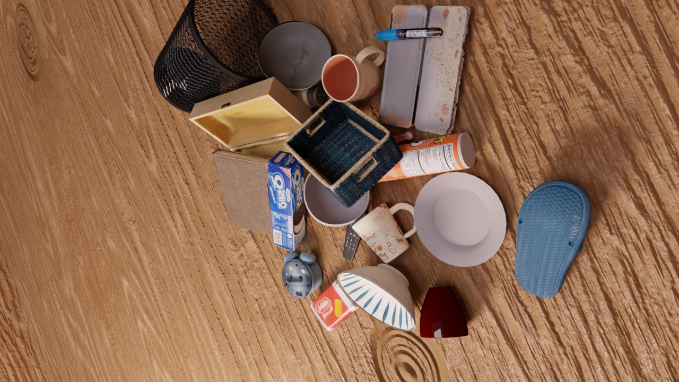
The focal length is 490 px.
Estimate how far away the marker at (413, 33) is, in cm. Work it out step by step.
Edge pixels: (375, 35), (442, 33)
Real size across the view: about 11.7 cm
Size in the image = sqrt((442 - 375)^2 + (35 - 33)^2) = 67 px
Distance from the camera = focal length * real size / size in the image = 490 * 11.7 / 67 = 85.6 cm
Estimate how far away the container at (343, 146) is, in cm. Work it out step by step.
Edge pixels: (310, 116), (376, 183)
Real size across the view: about 17.3 cm
Size in the image = sqrt((376 - 310)^2 + (183 - 116)^2) = 94 px
Distance from the camera = focal length * real size / size in the image = 490 * 17.3 / 94 = 90.2 cm
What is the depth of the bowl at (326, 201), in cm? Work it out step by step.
Edge pixels: (303, 187), (367, 207)
Real size across the view: about 13.6 cm
Size in the image = sqrt((367 - 303)^2 + (207 - 187)^2) = 67 px
Distance from the camera = focal length * real size / size in the image = 490 * 13.6 / 67 = 99.5 cm
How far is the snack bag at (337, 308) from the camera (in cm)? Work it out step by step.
Edge pixels: (317, 318), (347, 294)
Real size across the view: about 8.4 cm
Size in the image = sqrt((347 - 317)^2 + (318 - 294)^2) = 38 px
Distance from the camera = focal length * real size / size in the image = 490 * 8.4 / 38 = 108.3 cm
